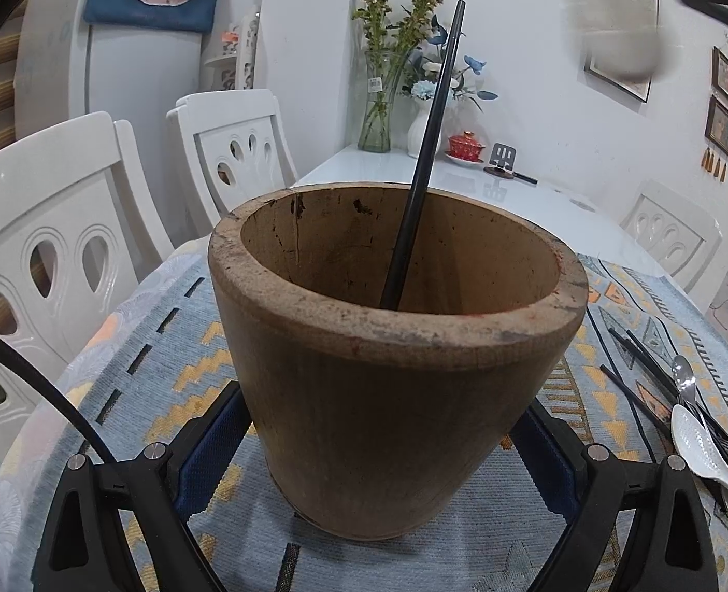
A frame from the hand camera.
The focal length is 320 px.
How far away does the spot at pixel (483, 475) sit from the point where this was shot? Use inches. 5.5 in
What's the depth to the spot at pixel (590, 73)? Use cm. 61.8 cm
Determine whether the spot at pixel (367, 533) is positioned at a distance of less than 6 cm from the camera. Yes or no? No
